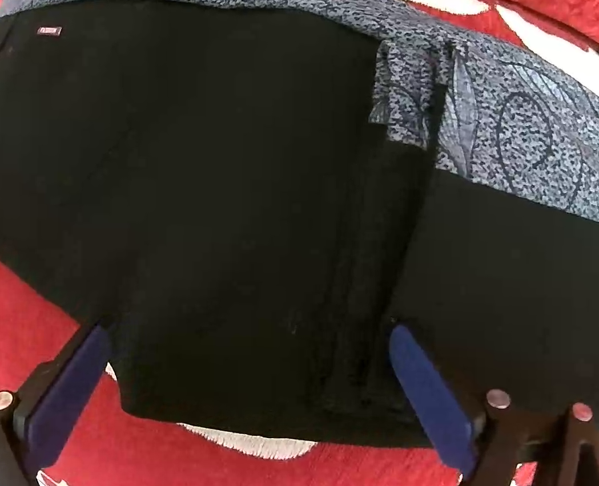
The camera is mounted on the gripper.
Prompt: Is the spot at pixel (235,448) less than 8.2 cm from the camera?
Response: No.

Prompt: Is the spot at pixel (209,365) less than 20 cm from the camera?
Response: Yes.

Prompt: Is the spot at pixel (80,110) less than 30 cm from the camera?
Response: Yes.

